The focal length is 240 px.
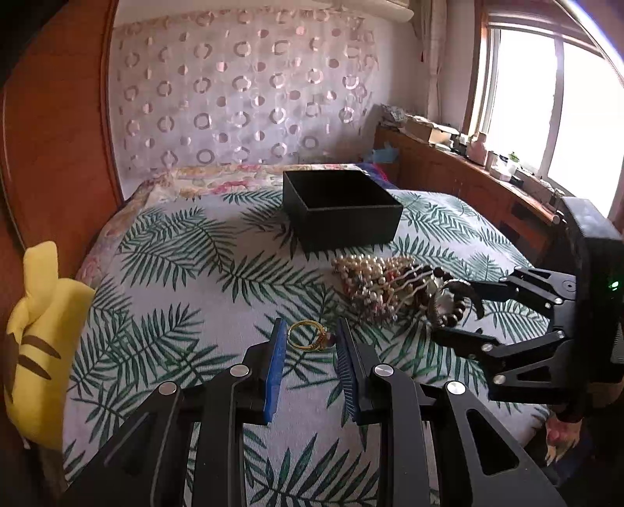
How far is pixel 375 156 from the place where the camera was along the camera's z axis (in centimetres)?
175.8

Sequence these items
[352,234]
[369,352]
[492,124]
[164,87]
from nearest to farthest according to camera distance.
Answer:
[369,352]
[352,234]
[164,87]
[492,124]

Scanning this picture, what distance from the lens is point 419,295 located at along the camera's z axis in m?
0.22

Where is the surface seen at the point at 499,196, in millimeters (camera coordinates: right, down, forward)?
(1078, -396, 1023)

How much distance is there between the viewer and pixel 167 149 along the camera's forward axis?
1.59m

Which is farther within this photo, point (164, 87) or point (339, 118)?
point (339, 118)

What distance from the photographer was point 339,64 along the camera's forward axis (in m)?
1.51

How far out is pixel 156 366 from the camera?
0.508 feet

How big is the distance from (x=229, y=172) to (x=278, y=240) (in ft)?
3.79

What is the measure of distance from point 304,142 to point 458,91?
151.9cm

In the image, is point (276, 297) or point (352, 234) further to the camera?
point (352, 234)

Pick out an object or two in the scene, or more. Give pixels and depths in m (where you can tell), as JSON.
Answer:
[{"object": "cluttered wooden sill", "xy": [468, 172], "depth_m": 1.203}, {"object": "open black box", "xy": [341, 211], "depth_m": 0.254}, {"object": "yellow plush toy", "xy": [39, 335]}, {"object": "palm-leaf cloth", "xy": [187, 281], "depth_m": 0.230}, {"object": "gold ring", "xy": [310, 336]}]

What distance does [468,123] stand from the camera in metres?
1.41

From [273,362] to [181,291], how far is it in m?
0.18

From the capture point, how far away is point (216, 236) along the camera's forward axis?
0.965 feet

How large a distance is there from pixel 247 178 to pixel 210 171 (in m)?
0.26

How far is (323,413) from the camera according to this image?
0.482 ft

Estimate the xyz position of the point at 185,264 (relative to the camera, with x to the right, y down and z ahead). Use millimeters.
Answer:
(-145, -1, 250)
